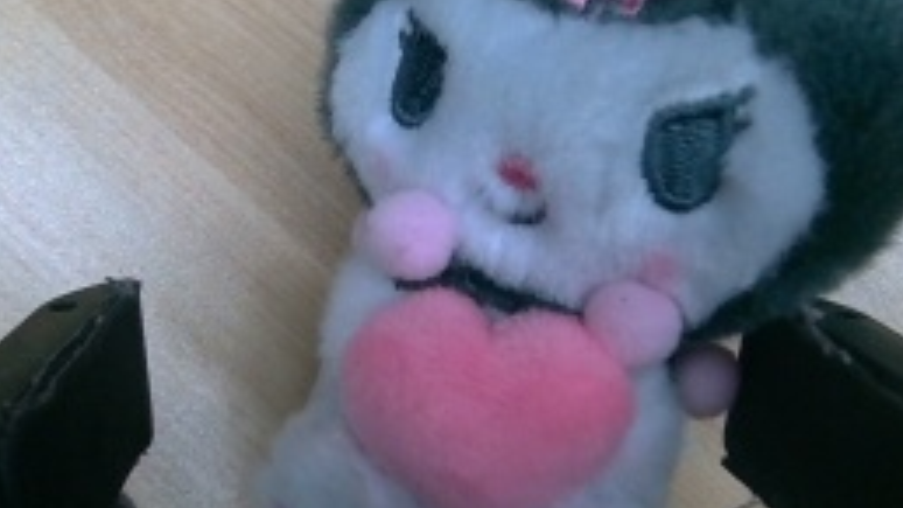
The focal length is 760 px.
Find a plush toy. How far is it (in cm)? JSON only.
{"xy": [526, 334], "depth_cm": 8.6}
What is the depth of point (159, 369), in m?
0.132
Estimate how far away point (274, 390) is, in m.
0.132
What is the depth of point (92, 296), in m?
0.092
